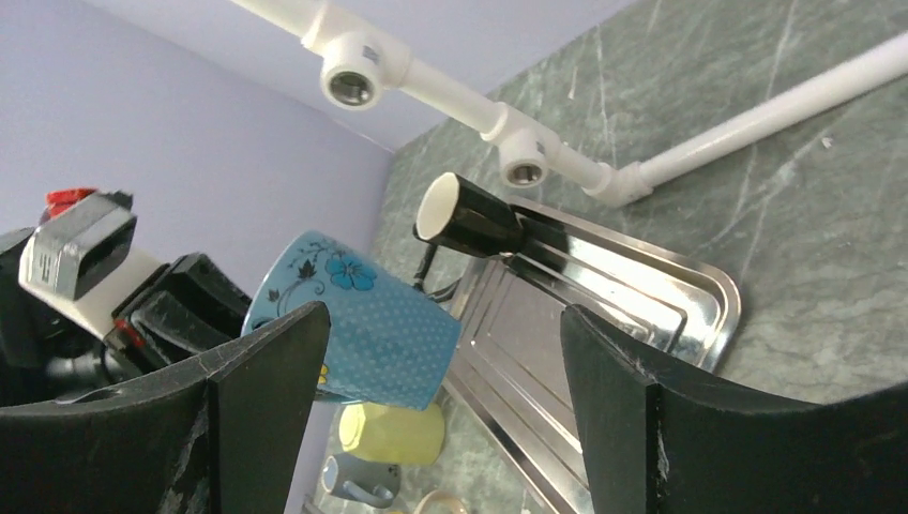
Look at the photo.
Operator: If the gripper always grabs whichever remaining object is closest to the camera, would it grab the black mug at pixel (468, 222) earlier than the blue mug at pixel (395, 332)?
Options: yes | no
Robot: no
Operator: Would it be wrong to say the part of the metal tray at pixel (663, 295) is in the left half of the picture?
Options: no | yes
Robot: yes
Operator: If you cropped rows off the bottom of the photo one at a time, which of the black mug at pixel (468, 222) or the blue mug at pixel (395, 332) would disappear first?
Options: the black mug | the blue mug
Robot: the blue mug
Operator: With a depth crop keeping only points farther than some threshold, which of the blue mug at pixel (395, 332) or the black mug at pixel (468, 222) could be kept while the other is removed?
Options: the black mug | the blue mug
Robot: the black mug
